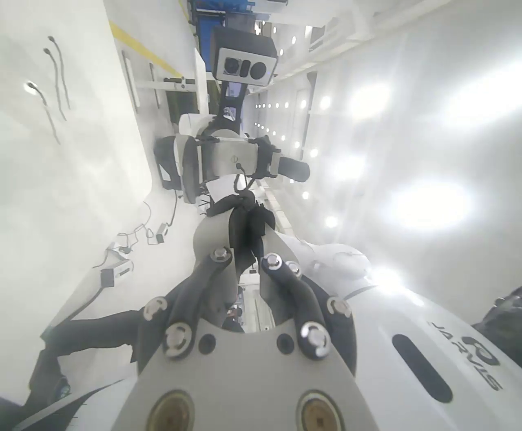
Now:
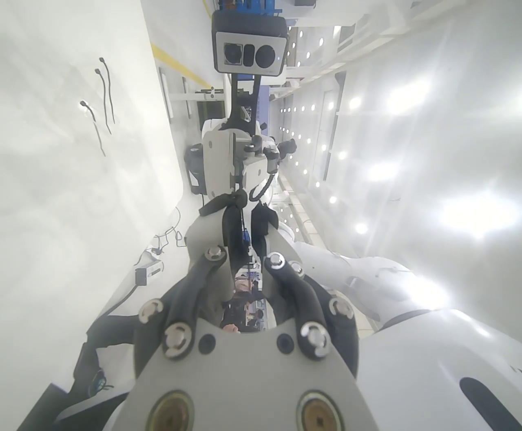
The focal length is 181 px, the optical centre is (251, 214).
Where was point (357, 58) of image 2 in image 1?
[327, 59]
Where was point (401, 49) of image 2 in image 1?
[365, 55]
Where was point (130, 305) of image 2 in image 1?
[97, 308]
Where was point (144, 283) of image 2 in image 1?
[111, 284]
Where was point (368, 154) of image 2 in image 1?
[337, 152]
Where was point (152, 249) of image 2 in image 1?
[120, 248]
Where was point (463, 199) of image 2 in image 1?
[414, 194]
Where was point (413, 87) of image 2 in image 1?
[374, 92]
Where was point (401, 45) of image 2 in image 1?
[364, 50]
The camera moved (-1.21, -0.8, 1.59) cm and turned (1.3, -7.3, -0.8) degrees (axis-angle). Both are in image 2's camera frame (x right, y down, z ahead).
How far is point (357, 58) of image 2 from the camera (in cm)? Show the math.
In image 1: (327, 59)
Lens distortion: small
With the camera's turn undone = (327, 59) rotated by (-1.3, 7.3, 0.8) degrees = (356, 58)
Shift in x = 356 - 357 = -1 px, too small to triangulate
Depth ≈ 460.8 cm
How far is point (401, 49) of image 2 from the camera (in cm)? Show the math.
In image 1: (365, 55)
Lens distortion: small
With the camera's turn undone = (365, 55) rotated by (-1.3, 7.3, 0.8) degrees = (400, 49)
Shift in x = 400 - 401 = -1 px, too small to triangulate
Depth ≈ 371.1 cm
